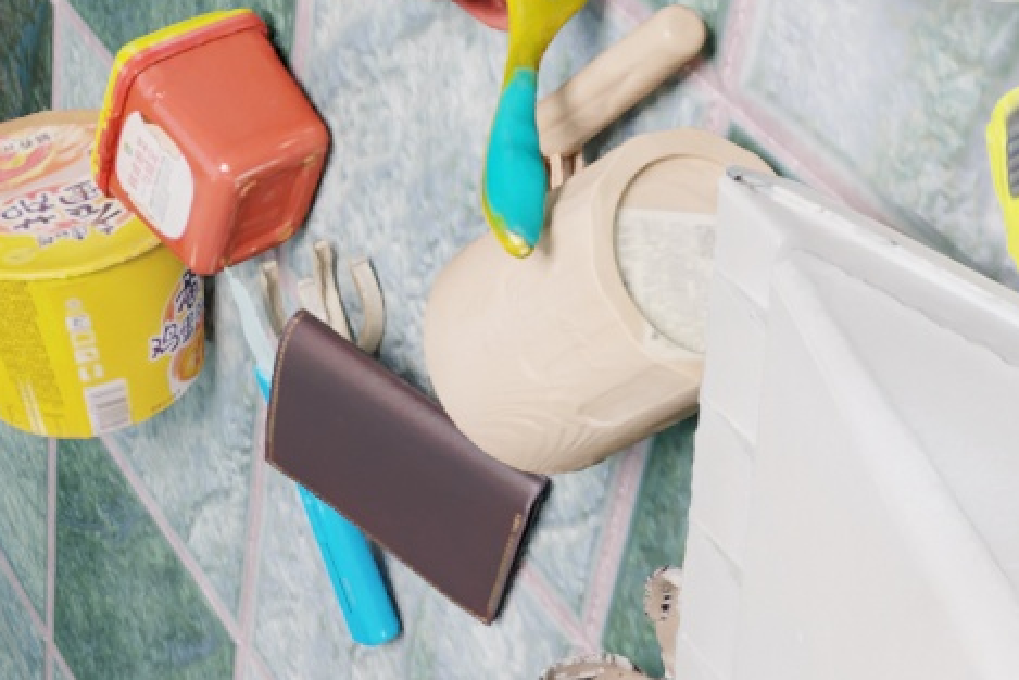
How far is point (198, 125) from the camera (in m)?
0.800
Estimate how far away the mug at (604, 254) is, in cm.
61.5
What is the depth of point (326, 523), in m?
0.843
